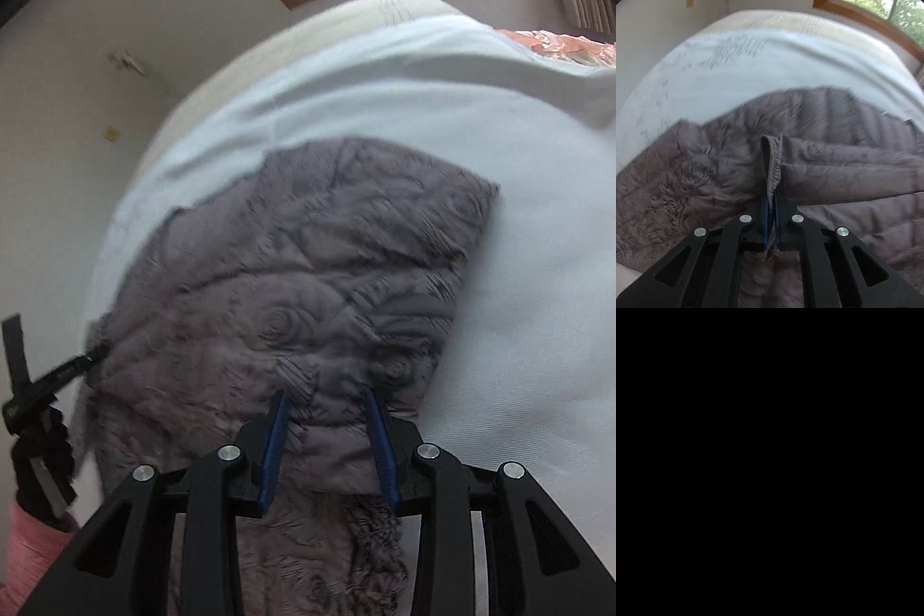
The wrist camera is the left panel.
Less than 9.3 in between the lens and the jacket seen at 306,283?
yes

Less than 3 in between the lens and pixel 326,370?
no

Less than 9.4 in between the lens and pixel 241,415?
yes

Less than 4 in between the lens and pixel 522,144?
no

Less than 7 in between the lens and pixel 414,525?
yes

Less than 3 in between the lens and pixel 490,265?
no

